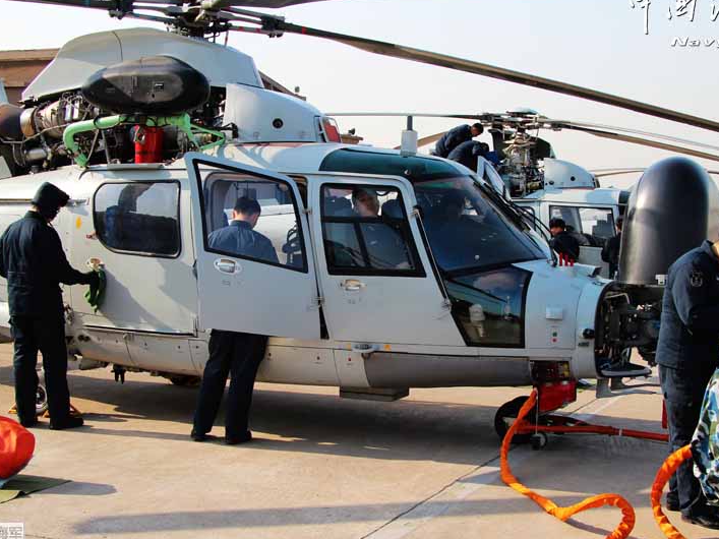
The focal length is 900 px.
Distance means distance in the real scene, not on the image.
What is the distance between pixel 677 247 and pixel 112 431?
5.58 metres

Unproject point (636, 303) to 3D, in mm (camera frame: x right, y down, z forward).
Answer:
(2139, 263, 6973)

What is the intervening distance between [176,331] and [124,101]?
1.93 m

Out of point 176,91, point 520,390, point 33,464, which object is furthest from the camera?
point 520,390

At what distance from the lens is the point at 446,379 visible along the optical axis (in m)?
6.67

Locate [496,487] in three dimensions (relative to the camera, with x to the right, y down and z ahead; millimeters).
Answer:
(876, 1391, 5773)

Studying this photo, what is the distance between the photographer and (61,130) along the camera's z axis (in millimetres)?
8235

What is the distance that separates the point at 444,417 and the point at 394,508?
264 centimetres

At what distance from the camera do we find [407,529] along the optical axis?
4.96m

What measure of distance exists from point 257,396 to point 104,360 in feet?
5.26

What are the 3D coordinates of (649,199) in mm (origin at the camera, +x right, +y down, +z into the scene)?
(2967, -713, 9219)

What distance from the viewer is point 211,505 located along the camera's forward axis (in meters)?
5.33

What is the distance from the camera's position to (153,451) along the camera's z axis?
6.62m

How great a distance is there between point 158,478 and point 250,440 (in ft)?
3.72

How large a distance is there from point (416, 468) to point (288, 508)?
1.24m

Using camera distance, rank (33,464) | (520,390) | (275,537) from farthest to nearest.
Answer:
(520,390)
(33,464)
(275,537)

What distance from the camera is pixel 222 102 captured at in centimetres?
833

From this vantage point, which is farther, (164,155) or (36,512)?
(164,155)

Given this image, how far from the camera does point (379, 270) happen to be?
668cm

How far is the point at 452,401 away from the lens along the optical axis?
8576 millimetres

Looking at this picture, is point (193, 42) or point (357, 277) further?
point (193, 42)

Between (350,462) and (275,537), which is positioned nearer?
(275,537)

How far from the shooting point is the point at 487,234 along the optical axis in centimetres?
678
